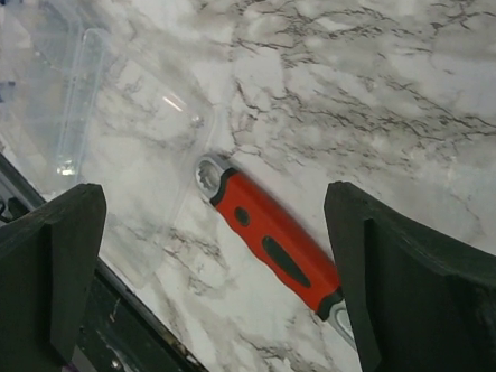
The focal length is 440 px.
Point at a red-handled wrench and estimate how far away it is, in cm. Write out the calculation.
Position in the image: (253, 214)
Opposite edges: (265, 264), (301, 227)
Apparent size = sqrt((301 - 265)^2 + (264 - 227)^2) = 52 px
Real size: about 3.4 cm
Distance = focal length * real size / apparent size = 440 * 3.4 / 52 = 28.8 cm
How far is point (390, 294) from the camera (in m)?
0.088
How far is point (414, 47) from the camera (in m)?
0.210
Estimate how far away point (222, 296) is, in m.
0.339
